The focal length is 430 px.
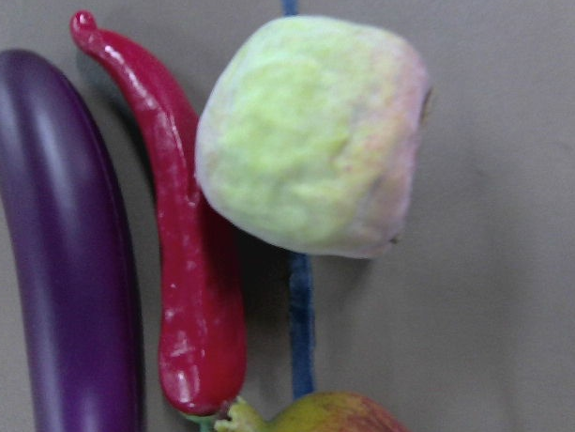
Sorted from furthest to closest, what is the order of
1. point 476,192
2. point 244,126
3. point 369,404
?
point 476,192
point 369,404
point 244,126

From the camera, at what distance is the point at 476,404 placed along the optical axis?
0.564 feet

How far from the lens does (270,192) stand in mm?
112

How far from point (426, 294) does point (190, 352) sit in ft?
0.309

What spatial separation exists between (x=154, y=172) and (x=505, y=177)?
13.8 centimetres

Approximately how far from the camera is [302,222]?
11.3cm

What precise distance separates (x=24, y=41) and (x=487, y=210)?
8.46 inches

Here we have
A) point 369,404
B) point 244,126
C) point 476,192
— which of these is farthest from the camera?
point 476,192

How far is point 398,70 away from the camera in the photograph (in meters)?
0.110

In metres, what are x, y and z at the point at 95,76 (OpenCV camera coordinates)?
(-0.085, -0.062, 0.193)

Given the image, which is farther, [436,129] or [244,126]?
[436,129]

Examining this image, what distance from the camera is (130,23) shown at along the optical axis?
7.55 inches

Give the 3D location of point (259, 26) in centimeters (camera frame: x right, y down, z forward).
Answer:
(-1.2, -8.1, 18.6)

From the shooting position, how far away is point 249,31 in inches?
7.32

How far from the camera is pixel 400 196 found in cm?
11.4

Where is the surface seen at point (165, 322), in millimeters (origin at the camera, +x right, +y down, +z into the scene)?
(-44, 39, 158)

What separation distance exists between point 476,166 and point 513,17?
0.063 m

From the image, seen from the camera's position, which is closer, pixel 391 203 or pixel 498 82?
pixel 391 203

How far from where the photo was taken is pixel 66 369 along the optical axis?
0.156m

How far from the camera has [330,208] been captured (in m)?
0.109

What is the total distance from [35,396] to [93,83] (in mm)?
129

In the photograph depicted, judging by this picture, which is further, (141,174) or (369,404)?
(141,174)

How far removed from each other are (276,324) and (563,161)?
13.3cm
